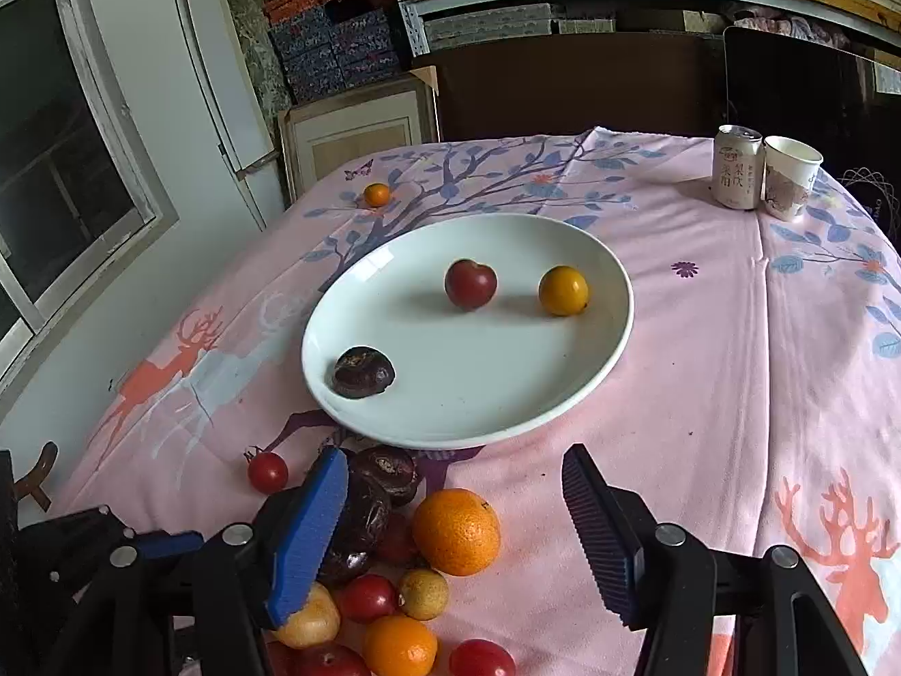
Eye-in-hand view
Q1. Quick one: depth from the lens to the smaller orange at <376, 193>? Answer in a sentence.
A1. That's 547 mm.

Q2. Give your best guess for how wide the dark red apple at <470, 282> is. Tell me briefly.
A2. Around 41 mm, I'd say.

